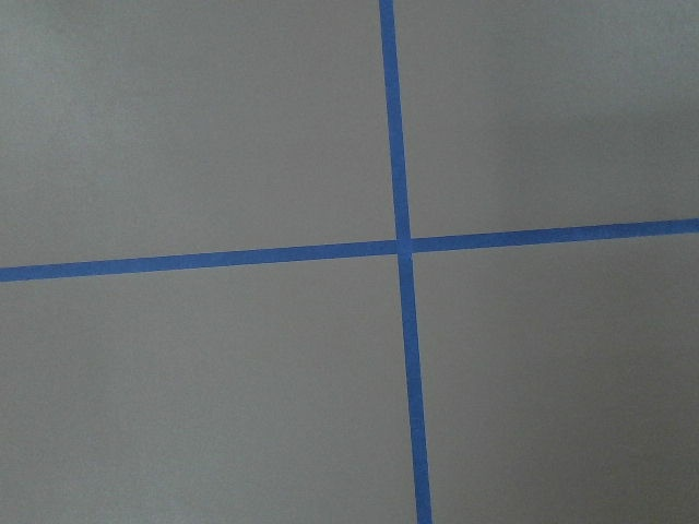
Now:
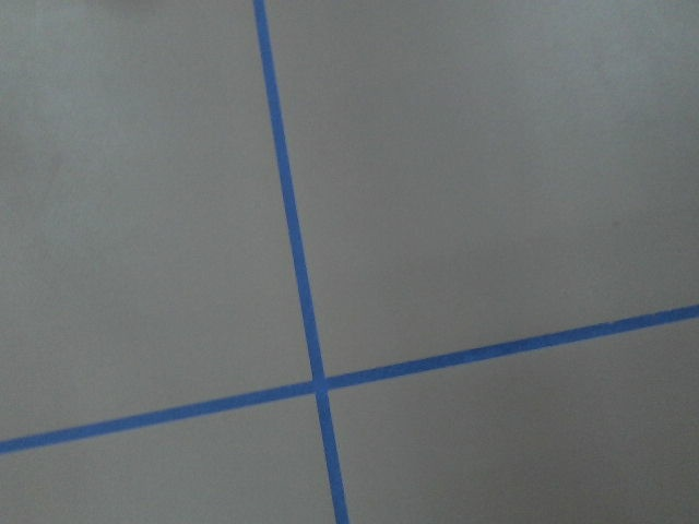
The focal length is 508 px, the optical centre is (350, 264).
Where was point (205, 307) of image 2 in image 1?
[282, 144]
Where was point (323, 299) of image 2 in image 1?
[418, 150]
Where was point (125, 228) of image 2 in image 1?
[195, 45]
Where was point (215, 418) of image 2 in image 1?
[283, 269]
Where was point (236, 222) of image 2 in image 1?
[325, 50]
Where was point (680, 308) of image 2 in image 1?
out of view
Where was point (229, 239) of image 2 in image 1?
[315, 70]
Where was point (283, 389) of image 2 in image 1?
[362, 245]
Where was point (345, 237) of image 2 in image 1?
[450, 81]
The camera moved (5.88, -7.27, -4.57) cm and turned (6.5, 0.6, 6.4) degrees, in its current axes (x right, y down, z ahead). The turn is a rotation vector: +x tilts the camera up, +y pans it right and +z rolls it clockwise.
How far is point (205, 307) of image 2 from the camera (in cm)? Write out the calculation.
In image 1: (282, 144)
Lens distortion: small
Without the rotation = (282, 144) rotated by (-6.5, -0.6, -6.4) degrees = (268, 212)
Disparity in y = 212 − 307 = -95 px
Pixels from centre = 212 − 264 = -52 px
Depth = (focal length × move down − pixels from centre × move ahead) / disparity = (508 × (-7.27) − (-52) × (-4.57)) / (-95) = (-3693.16 − 237.64) / (-95) = -3930.8 / (-95) = 41.4 cm
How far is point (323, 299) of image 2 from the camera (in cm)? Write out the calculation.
In image 1: (418, 150)
Lens distortion: small
Without the rotation = (418, 150) rotated by (-6.5, -0.6, -6.4) degrees = (402, 203)
Disparity in y = 203 − 299 = -96 px
Pixels from centre = 203 − 264 = -61 px
Depth = (focal length × move down − pixels from centre × move ahead) / disparity = (508 × (-7.27) − (-61) × (-4.57)) / (-96) = (-3693.16 − 278.77) / (-96) = -3971.93 / (-96) = 41.4 cm
